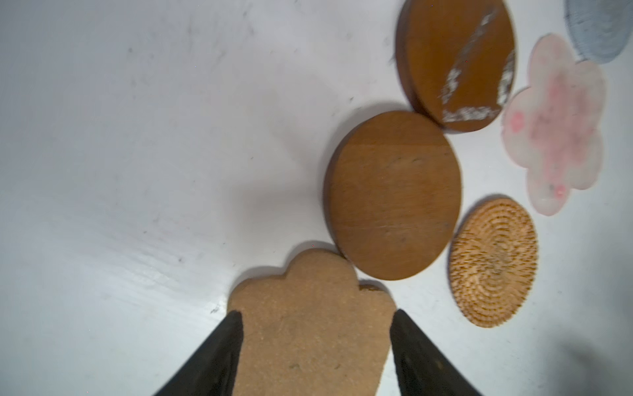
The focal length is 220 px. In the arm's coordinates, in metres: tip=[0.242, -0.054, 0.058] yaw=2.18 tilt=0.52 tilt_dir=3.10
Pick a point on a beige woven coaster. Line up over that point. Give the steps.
Beige woven coaster: pixel (495, 248)
Spot straight below the gripper: (288, 277)
Offset right in the image ≈ 0.181 m
Offset up in the image ≈ -0.001 m
Image right, in the arm's axes = (cos(yaw), sin(yaw)) = (cos(2.18), sin(2.18)) = (-0.572, 0.820)
Image up, in the arm's axes = (-sin(yaw), cos(yaw)) = (-0.820, -0.572)
Move = offset right × image right + offset up × image up = 0.181 × (-0.572, 0.820) + (-0.001) × (-0.820, -0.572) = (-0.103, 0.149) m
New position = tip + move = (0.242, -0.054) + (-0.103, 0.149) = (0.139, 0.095) m
Distance to move = √((-0.103)² + 0.149²) = 0.181 m
Lined up before moving (within 0.02 m)? 0.181 ≥ 0.02, so no
